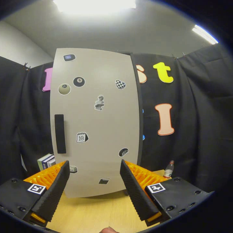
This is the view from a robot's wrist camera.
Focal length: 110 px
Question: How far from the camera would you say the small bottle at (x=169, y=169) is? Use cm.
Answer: 60.7 cm

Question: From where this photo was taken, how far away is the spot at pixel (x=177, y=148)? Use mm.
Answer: 896 mm

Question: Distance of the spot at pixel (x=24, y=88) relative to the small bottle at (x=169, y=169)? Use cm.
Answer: 169.4 cm

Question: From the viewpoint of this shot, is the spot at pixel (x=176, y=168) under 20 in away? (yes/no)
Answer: no

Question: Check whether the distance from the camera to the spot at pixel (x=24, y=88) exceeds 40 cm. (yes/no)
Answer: yes

